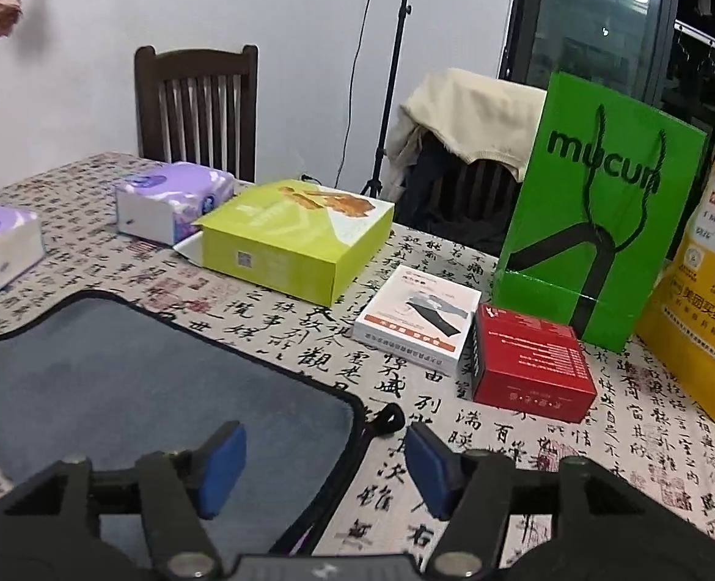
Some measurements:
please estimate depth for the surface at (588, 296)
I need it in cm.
approximately 45.5 centimeters
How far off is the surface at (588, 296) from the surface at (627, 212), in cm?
approximately 10.5 centimeters
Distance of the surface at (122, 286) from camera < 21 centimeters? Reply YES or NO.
NO
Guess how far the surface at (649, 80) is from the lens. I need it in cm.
approximately 142.8 centimeters
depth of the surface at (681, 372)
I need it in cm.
approximately 42.2 centimeters
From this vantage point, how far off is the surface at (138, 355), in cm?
approximately 32.4 centimeters
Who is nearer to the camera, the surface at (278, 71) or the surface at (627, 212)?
the surface at (627, 212)
